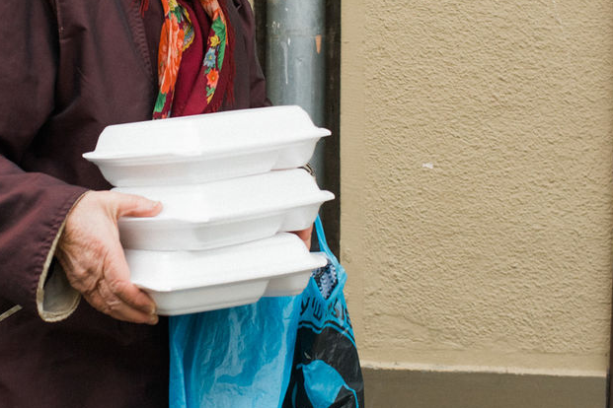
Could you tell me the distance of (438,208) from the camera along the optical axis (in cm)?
279

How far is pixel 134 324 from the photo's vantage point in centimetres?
142

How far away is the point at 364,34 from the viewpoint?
2722 mm

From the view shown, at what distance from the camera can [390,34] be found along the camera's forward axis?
8.93ft

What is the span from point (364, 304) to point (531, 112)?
0.75 metres

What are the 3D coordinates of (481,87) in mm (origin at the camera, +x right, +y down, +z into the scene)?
(509, -344, 2734)

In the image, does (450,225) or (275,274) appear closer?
(275,274)

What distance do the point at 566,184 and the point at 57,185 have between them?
6.27 feet

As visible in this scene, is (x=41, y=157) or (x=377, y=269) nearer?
(x=41, y=157)

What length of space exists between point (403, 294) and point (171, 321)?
59.5 inches

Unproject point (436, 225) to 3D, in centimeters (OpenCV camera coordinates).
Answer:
(38, 6, 280)

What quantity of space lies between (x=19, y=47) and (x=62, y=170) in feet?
0.68

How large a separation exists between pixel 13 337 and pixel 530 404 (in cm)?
191

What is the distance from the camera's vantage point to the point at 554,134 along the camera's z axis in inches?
108

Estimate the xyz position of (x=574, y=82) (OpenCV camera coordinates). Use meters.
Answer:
(0.77, -0.36, 2.73)

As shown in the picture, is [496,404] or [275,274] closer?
[275,274]

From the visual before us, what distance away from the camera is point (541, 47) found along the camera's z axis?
2716 mm

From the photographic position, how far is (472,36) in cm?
272

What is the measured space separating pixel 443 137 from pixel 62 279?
1726 millimetres

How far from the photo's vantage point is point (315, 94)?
104 inches

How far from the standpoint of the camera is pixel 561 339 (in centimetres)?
285
